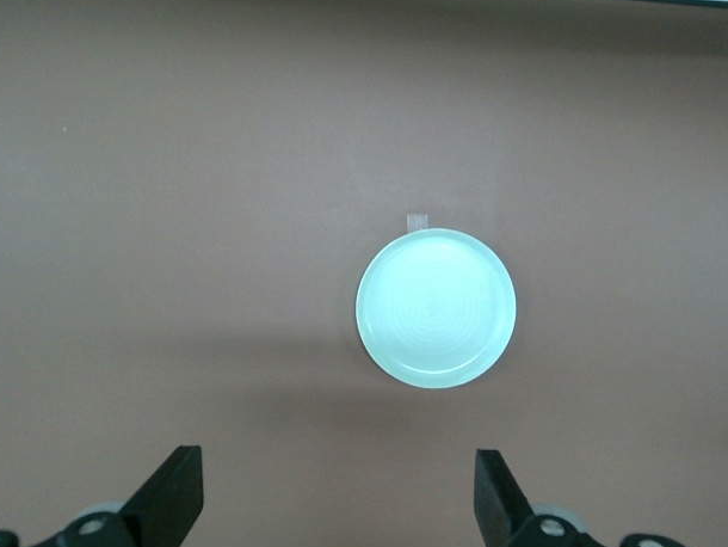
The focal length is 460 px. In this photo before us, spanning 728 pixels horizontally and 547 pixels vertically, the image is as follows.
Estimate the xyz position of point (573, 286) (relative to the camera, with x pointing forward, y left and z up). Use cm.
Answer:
(54.5, -24.9, -1.5)

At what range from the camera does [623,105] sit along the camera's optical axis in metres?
0.54

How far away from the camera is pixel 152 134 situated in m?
0.54

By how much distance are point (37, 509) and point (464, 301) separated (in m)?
0.57

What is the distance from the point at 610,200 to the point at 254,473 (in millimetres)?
535

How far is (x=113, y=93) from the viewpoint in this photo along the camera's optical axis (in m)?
0.54

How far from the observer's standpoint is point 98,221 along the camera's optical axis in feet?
1.78

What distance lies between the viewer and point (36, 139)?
0.54 metres

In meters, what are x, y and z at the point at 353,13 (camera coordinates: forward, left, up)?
(0.534, 0.011, 0.297)

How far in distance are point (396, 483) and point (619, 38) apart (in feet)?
1.92

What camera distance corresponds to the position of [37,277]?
0.54m

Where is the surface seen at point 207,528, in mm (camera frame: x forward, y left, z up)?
(555, 191, -311)

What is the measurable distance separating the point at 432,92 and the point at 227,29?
246mm

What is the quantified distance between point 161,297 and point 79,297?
0.10 m

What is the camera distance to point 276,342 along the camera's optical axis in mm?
547

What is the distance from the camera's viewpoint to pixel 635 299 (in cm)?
54.6

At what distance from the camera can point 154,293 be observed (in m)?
0.54

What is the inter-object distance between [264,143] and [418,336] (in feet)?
0.94
